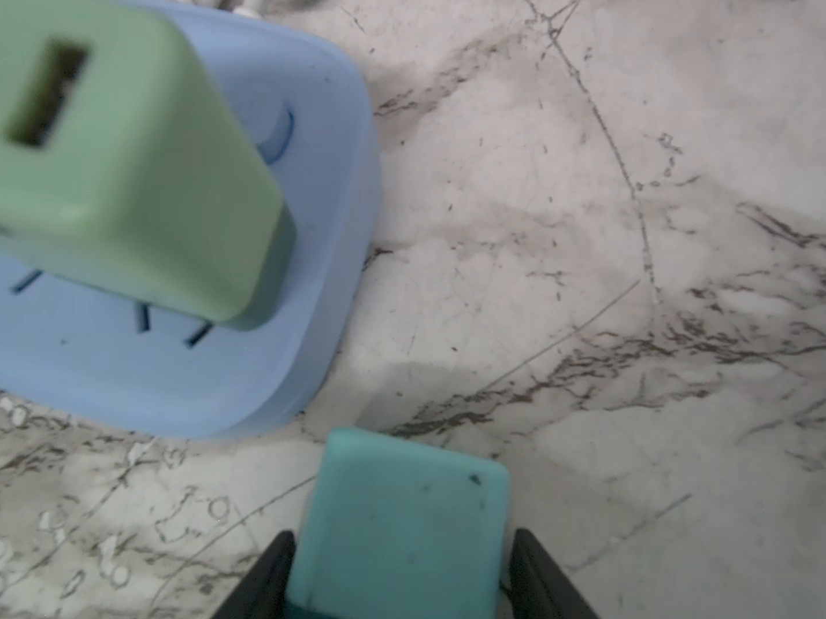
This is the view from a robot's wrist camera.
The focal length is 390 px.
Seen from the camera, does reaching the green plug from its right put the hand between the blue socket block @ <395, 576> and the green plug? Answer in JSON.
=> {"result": "yes"}
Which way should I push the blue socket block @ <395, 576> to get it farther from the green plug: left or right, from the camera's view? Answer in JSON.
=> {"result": "right"}
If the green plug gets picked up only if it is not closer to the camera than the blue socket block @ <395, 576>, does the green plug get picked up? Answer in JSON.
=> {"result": "no"}
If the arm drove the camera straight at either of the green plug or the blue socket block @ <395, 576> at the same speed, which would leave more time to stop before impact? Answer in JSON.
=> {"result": "the blue socket block"}
